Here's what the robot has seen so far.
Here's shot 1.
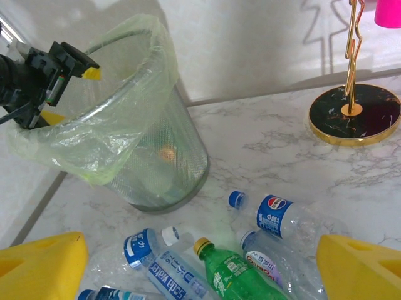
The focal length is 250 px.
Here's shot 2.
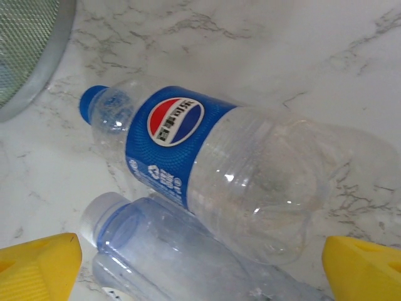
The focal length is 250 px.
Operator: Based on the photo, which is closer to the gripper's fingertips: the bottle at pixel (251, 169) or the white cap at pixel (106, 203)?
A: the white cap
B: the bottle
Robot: B
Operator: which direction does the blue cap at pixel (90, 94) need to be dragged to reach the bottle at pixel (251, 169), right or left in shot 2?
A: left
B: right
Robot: B
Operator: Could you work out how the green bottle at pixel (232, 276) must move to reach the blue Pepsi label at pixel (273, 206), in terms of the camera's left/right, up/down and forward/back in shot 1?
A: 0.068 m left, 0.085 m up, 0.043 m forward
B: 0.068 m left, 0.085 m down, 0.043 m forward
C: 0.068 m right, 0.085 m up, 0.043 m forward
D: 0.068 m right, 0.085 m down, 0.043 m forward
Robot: C
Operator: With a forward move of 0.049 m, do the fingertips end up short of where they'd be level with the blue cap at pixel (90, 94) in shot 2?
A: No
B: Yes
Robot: B
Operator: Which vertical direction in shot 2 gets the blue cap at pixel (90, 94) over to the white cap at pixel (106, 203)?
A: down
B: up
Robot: A
